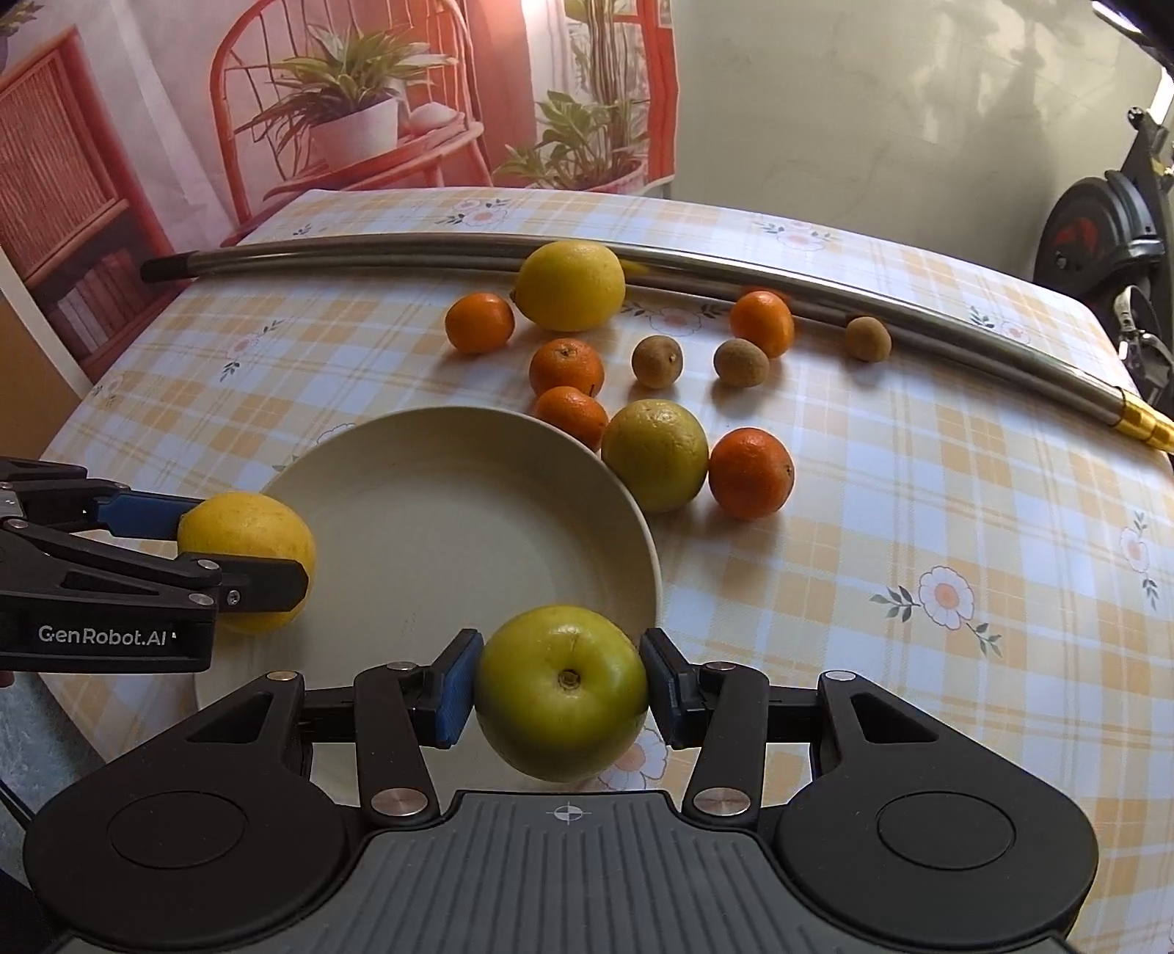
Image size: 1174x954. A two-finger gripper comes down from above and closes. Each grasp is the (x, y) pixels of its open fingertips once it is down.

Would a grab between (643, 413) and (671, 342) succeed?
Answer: Yes

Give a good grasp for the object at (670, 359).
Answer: [[613, 373], [702, 377]]

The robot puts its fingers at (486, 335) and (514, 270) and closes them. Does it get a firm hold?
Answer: No

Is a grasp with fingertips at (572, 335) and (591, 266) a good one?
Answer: Yes

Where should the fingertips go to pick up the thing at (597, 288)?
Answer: [[498, 299], [638, 287]]

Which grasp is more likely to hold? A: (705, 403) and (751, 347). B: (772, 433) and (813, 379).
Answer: A

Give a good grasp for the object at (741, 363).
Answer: [[704, 340], [780, 418]]

